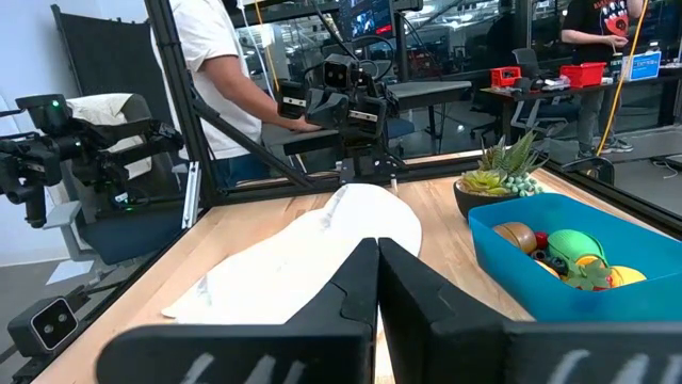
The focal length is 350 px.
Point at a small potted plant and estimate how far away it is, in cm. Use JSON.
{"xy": [498, 182], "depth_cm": 48.7}
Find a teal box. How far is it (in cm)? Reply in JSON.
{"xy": [643, 302], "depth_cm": 26.8}
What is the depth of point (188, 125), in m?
0.72
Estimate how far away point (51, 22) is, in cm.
255.0
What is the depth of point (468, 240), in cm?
48.9
